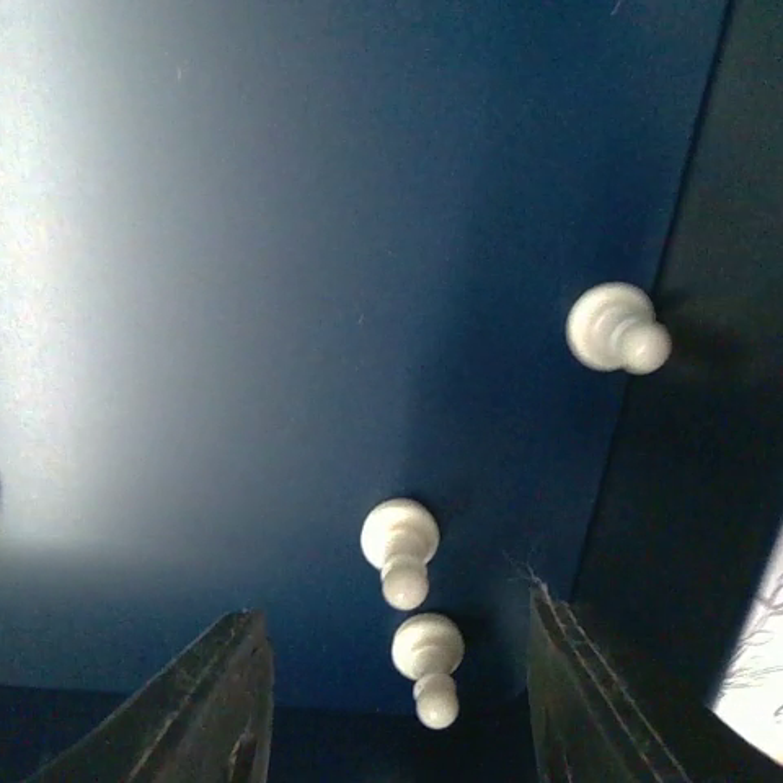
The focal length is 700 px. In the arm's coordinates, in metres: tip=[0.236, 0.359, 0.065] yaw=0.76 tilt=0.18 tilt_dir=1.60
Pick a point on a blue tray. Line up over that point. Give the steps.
Blue tray: at (196, 325)
Where the gripper would land: (388, 487)
Offset right in the picture ≈ -0.036 m
Offset up in the picture ≈ 0.035 m
Picture right, in the arm's axes = (cos(yaw), sin(yaw)) = (cos(0.76), sin(0.76)) = (0.725, 0.689)
Picture up, in the arm's axes = (-sin(yaw), cos(yaw)) = (-0.689, 0.725)
Move = offset right * picture right + offset up * picture up = -0.036 * (0.725, 0.689) + 0.035 * (-0.689, 0.725) = (-0.050, 0.001) m
Target = tip + move = (0.236, 0.359) + (-0.050, 0.001) = (0.186, 0.360) m
Length of the move = sqrt((-0.050)^2 + 0.001^2) = 0.050 m
Already lined up (within 0.02 m)? 0.050 >= 0.02, so no
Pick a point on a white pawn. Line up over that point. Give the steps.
White pawn: at (426, 650)
Where the gripper would land: (388, 487)
Offset right in the picture ≈ 0.006 m
Offset up in the picture ≈ -0.036 m
Picture right, in the arm's axes = (cos(yaw), sin(yaw)) = (cos(0.76), sin(0.76)) = (0.725, 0.689)
Picture up, in the arm's axes = (-sin(yaw), cos(yaw)) = (-0.689, 0.725)
Move = offset right * picture right + offset up * picture up = 0.006 * (0.725, 0.689) + (-0.036) * (-0.689, 0.725) = (0.029, -0.022) m
Target = tip + move = (0.236, 0.359) + (0.029, -0.022) = (0.265, 0.337) m
Length of the move = sqrt(0.029^2 + (-0.022)^2) = 0.036 m
Already lined up (within 0.02 m)? 0.036 >= 0.02, so no
